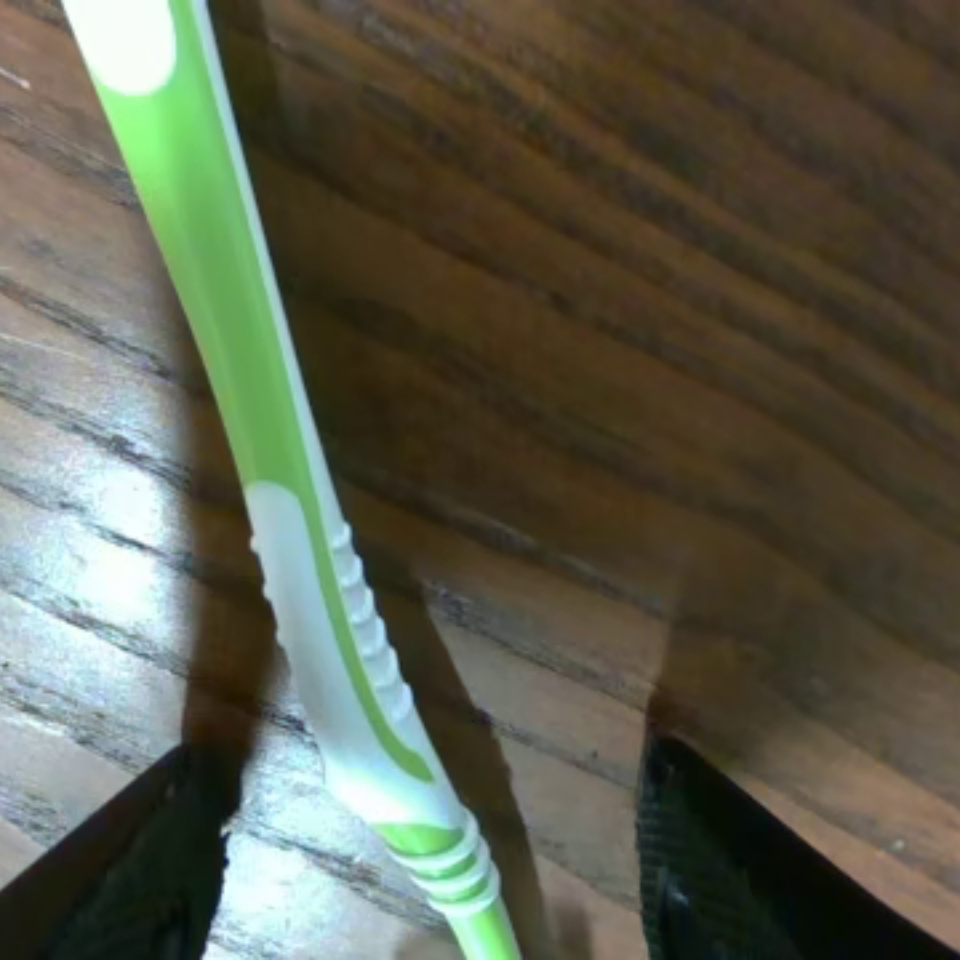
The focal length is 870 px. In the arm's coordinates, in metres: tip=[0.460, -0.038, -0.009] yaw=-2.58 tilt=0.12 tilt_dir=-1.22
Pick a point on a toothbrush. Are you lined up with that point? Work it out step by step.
Toothbrush: at (148, 38)
Going straight down, the gripper lands at: (404, 788)
Offset right in the image ≈ -0.018 m
Offset up in the image ≈ 0.073 m
Image right, in the arm's axes = (cos(yaw), sin(yaw)) = (cos(-2.58), sin(-2.58)) = (-0.846, -0.533)
Image up, in the arm's axes = (-sin(yaw), cos(yaw)) = (0.533, -0.846)
Move = offset right × image right + offset up × image up = -0.018 × (-0.846, -0.533) + 0.073 × (0.533, -0.846) = (0.054, -0.052) m
Target = tip + move = (0.460, -0.038) + (0.054, -0.052) = (0.514, -0.090) m
Distance to move = √(0.054² + (-0.052)²) = 0.075 m
Lined up (within 0.02 m)? 0.075 ≥ 0.02, so no
